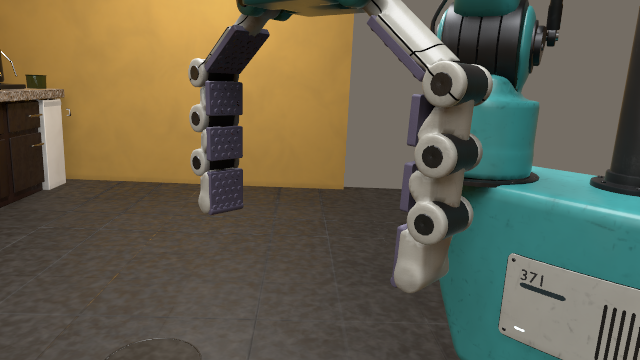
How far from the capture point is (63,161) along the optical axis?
174.43 inches

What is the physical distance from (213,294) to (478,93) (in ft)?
7.752

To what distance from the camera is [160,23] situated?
441.2cm

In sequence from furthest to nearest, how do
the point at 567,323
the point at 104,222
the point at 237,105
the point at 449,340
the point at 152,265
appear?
1. the point at 104,222
2. the point at 152,265
3. the point at 449,340
4. the point at 567,323
5. the point at 237,105

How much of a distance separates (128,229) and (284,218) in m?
1.155

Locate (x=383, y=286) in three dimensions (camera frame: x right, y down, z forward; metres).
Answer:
(0.349, 0.586, 2.552)

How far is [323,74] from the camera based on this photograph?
457.3 cm

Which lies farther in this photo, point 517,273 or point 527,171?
point 527,171

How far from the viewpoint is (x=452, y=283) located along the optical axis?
0.618m

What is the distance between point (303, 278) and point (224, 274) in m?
0.444

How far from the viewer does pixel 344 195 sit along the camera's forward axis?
456.8 centimetres

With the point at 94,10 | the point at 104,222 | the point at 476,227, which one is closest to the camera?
the point at 476,227

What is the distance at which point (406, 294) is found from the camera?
8.097ft

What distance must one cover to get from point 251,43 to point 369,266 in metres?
2.677

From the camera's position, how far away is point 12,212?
352.1 cm

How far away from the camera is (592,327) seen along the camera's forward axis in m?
0.484

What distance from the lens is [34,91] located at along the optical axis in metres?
3.867

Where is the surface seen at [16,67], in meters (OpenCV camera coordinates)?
(-2.908, -1.078, 4.443)

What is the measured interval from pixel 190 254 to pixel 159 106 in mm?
2217

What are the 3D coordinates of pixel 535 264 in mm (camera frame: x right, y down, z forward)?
(241, 94, 518)

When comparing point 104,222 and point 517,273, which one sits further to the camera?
point 104,222

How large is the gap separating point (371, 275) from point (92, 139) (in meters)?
3.344
